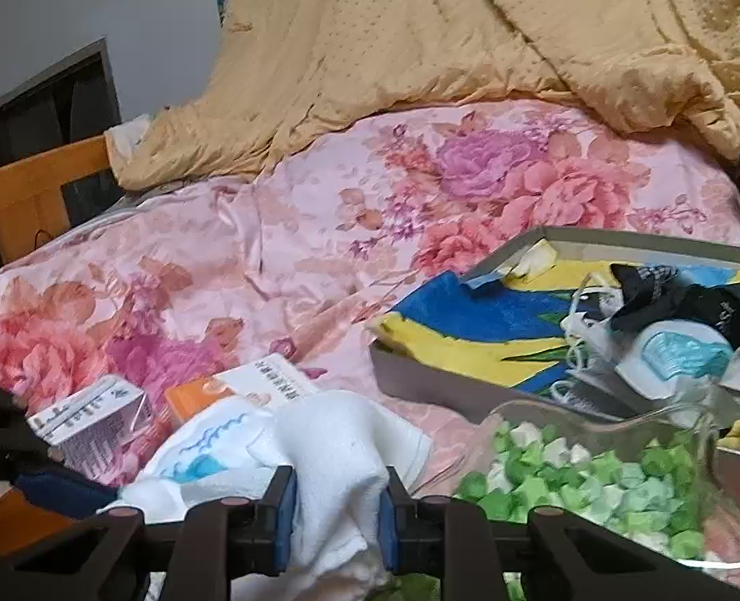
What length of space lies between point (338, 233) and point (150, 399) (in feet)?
1.018

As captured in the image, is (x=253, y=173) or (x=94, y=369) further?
(x=253, y=173)

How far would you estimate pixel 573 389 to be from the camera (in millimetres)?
271

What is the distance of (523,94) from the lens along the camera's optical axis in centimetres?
63.3

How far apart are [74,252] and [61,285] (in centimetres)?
7.4

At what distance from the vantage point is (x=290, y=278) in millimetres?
479

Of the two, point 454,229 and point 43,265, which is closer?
point 43,265

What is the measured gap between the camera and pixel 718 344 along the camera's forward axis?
0.690 feet

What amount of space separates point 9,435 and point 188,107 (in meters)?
0.843

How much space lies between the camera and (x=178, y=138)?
0.774 m

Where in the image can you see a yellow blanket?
(533, 0)

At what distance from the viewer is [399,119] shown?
2.222 feet

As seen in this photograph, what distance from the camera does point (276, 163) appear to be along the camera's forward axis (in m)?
0.751

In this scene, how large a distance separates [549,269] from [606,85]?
0.258m

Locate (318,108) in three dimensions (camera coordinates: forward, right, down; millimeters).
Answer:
(752, -76, -300)

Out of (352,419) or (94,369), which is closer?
(352,419)

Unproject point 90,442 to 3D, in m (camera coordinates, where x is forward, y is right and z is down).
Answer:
(0.268, -0.169, 0.083)

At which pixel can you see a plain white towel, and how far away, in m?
(334, 463), 0.128 m

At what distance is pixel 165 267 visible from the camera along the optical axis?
1.435 ft
